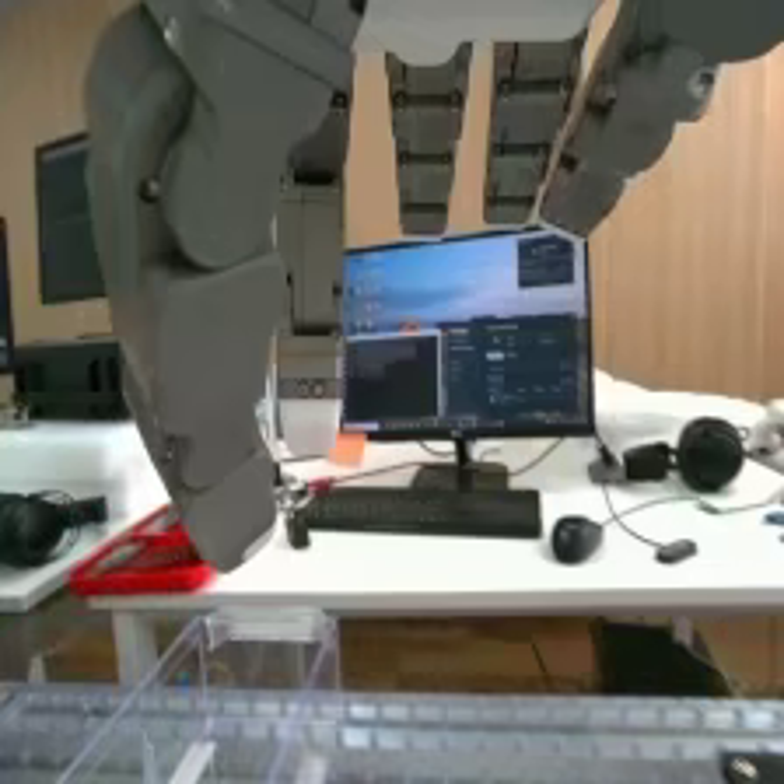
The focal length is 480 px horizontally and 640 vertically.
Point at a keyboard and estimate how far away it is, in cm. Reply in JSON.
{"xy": [362, 509], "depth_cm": 88.8}
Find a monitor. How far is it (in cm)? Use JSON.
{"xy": [481, 337], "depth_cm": 98.8}
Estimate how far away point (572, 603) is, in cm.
61.3
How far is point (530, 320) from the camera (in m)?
0.963
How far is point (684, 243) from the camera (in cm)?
229.3
